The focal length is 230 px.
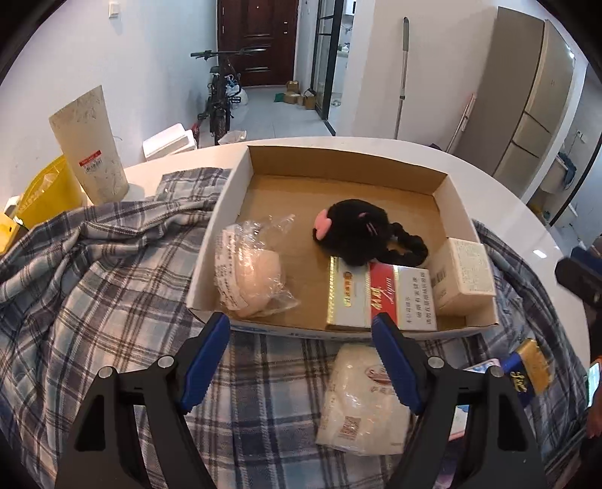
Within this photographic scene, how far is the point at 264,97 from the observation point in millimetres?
2656

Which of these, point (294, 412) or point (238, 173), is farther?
point (238, 173)

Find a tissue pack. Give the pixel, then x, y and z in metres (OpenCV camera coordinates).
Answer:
(361, 398), at (0.037, 0.088, 0.117)

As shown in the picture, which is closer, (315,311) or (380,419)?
(380,419)

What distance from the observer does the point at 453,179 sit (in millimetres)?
340

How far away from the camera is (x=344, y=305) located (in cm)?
15.6

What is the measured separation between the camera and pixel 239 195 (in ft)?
0.716

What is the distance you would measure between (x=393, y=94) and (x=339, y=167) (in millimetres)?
1306

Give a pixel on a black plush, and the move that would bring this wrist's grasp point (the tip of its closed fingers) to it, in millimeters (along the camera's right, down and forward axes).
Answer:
(357, 233), offset (42, -50, 36)

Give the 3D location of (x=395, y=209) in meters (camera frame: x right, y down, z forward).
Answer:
(0.105, -0.049, 0.238)

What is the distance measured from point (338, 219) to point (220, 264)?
3.71 inches

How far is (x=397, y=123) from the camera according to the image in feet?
3.970

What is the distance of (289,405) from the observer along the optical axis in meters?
0.134

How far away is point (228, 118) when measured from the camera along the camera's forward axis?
1.480 m

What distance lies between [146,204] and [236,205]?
0.355 ft

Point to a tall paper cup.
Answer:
(90,146)

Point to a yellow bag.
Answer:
(48,195)

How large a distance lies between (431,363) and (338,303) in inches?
3.62

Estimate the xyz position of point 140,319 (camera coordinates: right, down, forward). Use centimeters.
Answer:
(-13.6, 5.6, 15.7)

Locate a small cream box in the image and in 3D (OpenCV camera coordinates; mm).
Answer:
[466,274], at (126, 16, 142)

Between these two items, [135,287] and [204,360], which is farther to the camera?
[135,287]

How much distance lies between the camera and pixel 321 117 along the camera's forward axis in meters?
2.203

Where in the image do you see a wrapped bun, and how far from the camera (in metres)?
(248,274), 0.142 metres
